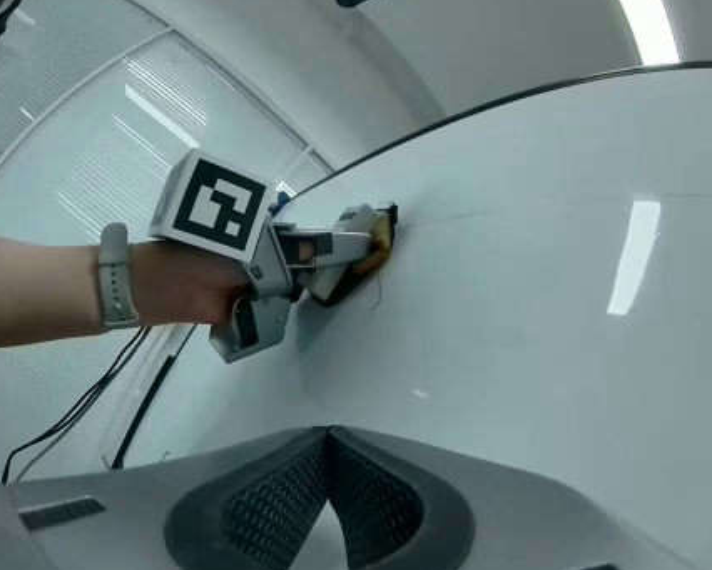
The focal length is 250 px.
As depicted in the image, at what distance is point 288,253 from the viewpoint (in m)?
0.21

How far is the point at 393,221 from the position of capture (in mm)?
247

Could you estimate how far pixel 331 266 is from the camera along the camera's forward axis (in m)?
0.23

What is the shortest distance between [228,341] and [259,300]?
4.7 centimetres

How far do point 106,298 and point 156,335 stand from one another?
0.84 metres

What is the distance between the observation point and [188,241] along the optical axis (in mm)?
149

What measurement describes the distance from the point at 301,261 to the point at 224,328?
0.09 meters

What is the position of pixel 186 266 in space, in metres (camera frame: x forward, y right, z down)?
(0.170, -0.129, -0.015)

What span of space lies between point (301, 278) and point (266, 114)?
1.18 m

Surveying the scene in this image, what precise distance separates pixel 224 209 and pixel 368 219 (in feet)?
0.45

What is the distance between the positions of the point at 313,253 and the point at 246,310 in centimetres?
7.6

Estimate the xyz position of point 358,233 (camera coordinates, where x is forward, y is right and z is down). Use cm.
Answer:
(23.8, 0.3, -4.9)

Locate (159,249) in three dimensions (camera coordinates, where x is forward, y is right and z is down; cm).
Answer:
(16.1, -14.9, -2.8)

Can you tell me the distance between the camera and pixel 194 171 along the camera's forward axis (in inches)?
5.66

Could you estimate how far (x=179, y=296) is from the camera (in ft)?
0.56

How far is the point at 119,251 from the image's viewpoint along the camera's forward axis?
138 millimetres

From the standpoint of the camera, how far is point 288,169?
43.86 inches

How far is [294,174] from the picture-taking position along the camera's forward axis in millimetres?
1139
